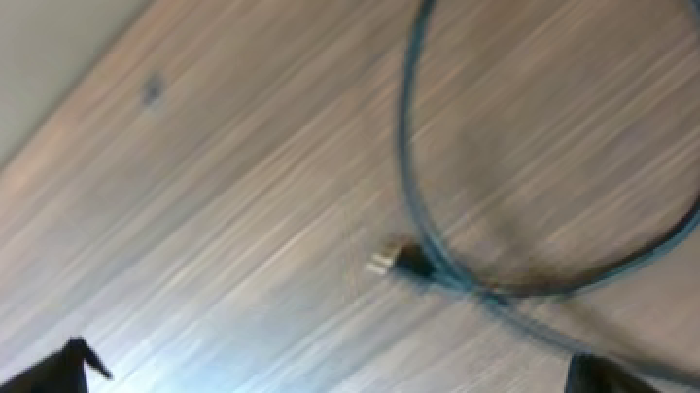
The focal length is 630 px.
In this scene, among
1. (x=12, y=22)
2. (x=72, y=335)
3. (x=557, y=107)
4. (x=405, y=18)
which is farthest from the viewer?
(x=72, y=335)

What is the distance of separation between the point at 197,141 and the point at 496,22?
6.83 inches

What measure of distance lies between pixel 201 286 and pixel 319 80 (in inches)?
5.04

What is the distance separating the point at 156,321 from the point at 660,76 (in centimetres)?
28.0

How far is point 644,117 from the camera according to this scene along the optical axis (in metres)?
0.264

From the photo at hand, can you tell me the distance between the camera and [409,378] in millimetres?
295

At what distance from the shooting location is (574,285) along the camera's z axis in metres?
0.270

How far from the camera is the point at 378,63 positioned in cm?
31.3

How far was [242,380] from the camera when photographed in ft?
1.078

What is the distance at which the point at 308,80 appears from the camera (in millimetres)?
328

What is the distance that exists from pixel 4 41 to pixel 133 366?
196mm

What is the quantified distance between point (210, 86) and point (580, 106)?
196mm

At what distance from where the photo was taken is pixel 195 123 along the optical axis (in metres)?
0.354

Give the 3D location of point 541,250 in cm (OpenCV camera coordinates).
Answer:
(8.3, 2.3, 27.6)

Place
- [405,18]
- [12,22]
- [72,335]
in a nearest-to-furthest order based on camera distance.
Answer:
1. [405,18]
2. [12,22]
3. [72,335]

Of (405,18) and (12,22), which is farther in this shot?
(12,22)

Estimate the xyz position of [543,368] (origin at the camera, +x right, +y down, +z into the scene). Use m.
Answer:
(0.082, 0.072, 0.272)

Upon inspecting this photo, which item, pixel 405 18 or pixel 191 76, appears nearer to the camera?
pixel 405 18

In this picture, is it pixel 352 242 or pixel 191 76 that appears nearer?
pixel 352 242

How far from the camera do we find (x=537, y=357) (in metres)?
0.274

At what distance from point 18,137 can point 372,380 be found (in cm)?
28.2

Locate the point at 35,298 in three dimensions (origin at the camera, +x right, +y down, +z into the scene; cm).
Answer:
(-19.5, 6.3, 39.0)

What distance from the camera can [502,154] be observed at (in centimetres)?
28.6
